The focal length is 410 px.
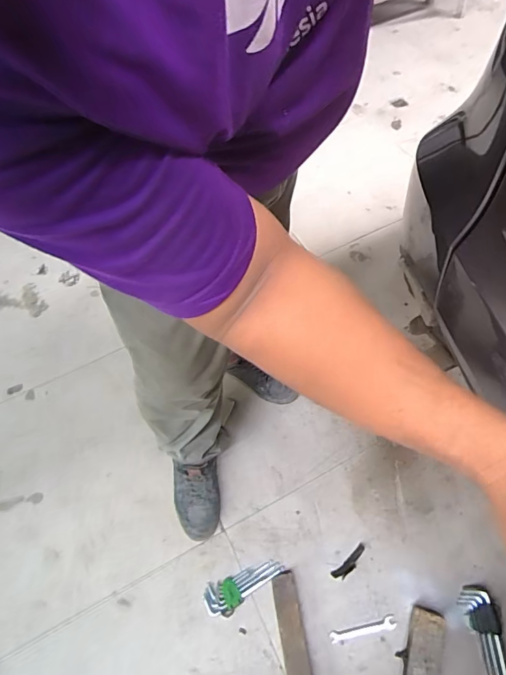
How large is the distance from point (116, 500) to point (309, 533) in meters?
0.463

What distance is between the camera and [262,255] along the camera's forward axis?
0.997ft

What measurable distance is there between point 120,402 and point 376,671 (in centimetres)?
81.4

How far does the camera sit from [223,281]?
27.1 centimetres

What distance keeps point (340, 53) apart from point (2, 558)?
110.6 cm

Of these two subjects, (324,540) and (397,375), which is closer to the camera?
(397,375)

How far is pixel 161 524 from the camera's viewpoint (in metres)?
0.955

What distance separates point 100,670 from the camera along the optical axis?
799 mm

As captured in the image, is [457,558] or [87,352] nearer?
[457,558]

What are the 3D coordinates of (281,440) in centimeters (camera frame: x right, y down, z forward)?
(7.2, 25.6, 101.4)

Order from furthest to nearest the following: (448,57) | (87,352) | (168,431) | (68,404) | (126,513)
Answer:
1. (448,57)
2. (87,352)
3. (68,404)
4. (126,513)
5. (168,431)

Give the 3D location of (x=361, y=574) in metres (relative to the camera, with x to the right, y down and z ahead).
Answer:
(0.226, 0.490, 0.846)

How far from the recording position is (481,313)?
64.7 centimetres

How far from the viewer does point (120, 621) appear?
0.849m

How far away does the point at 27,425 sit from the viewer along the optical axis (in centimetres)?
105.2

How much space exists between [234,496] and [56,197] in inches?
34.64

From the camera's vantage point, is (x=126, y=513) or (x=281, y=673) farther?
(x=126, y=513)

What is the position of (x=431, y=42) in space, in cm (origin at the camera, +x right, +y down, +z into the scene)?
(86.7, -143.3, 193.4)

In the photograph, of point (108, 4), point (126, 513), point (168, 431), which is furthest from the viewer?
point (126, 513)

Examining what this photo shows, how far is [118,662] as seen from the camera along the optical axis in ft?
2.642

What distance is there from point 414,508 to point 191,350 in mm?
656

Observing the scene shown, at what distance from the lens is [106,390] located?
111.3cm

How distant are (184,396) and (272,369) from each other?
32.5 cm
